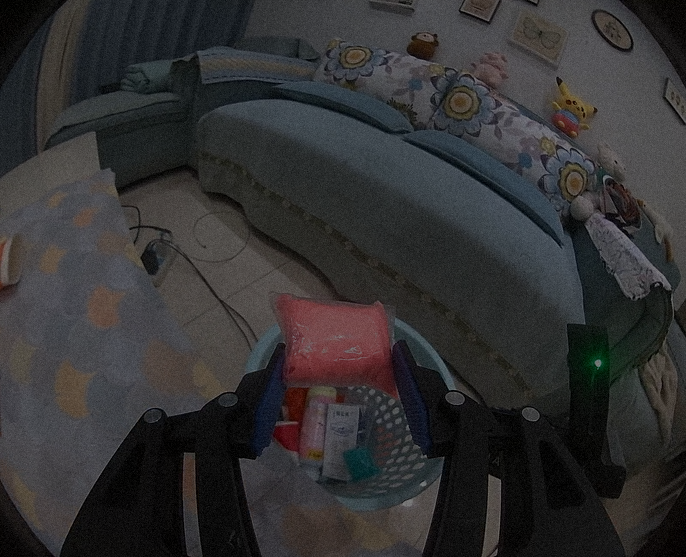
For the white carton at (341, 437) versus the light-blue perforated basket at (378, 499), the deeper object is the white carton.
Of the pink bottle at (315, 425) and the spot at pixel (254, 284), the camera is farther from the spot at pixel (254, 284).
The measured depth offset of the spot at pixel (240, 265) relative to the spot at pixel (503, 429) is seventy-four centimetres.
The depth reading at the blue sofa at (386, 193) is fifty-eight centimetres.
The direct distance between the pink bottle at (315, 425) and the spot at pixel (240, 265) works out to fifty-nine centimetres.
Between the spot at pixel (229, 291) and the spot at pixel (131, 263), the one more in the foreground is the spot at pixel (131, 263).
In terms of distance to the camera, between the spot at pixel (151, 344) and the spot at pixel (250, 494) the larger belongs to the spot at pixel (151, 344).
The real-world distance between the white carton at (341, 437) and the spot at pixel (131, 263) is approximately thirty-eight centimetres.
